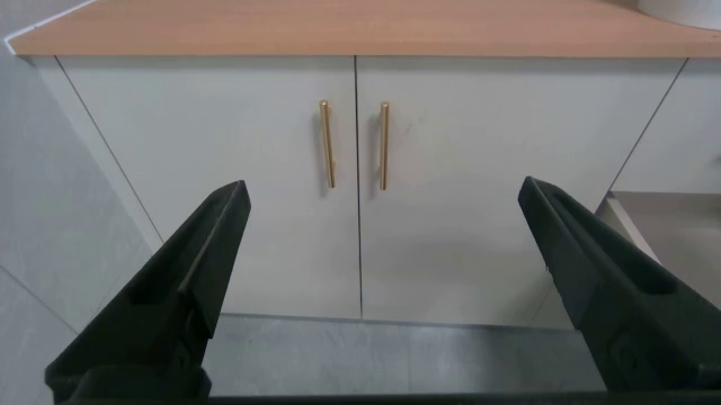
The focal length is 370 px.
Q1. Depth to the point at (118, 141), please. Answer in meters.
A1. 0.552 meters

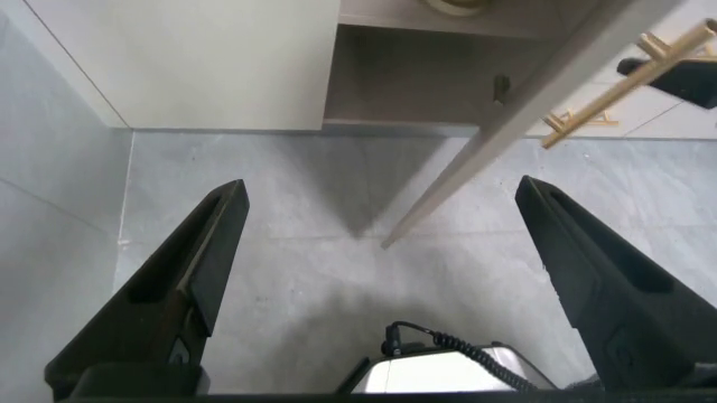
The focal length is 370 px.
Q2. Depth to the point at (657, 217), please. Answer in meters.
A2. 1.063 meters

